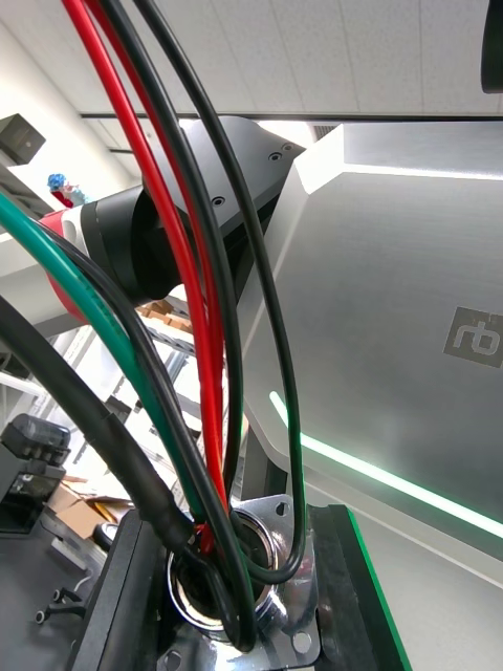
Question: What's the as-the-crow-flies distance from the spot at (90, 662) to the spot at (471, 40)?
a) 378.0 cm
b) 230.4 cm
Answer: b

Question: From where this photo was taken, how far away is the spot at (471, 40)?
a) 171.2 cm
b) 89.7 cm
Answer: a

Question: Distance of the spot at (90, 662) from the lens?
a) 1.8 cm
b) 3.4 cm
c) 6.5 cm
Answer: c

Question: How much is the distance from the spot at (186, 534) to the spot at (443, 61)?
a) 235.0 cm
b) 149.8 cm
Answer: a

